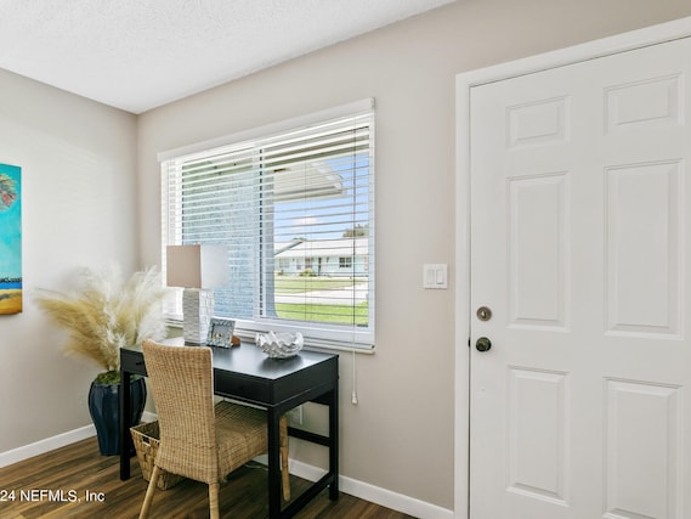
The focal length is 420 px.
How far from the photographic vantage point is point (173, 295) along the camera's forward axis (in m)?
3.24

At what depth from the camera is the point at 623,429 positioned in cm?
154

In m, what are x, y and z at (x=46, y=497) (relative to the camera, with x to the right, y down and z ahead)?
(-1.59, 1.27, 2.30)

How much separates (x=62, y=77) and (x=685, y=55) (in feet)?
10.8

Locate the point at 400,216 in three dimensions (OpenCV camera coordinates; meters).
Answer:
(0.27, -0.21, 2.08)

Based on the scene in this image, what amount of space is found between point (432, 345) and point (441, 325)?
111 millimetres

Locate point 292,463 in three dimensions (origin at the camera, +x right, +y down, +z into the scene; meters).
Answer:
(-0.31, 1.19, 2.47)

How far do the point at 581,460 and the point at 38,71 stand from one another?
3589mm

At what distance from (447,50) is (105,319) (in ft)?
8.40

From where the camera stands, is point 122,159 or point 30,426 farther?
point 122,159

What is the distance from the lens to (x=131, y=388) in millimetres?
2795

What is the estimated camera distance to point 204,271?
246cm

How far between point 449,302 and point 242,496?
5.00 ft

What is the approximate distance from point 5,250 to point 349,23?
8.03ft

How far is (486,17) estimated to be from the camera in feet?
6.06

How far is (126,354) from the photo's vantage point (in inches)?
100

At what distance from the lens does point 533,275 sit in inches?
67.3

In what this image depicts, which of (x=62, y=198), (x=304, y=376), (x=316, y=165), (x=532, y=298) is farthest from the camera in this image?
(x=62, y=198)

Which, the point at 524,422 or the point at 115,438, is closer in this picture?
the point at 524,422

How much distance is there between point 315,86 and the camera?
238 centimetres

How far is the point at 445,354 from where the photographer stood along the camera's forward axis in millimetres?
1951

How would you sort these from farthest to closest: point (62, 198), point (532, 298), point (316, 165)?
point (62, 198), point (316, 165), point (532, 298)
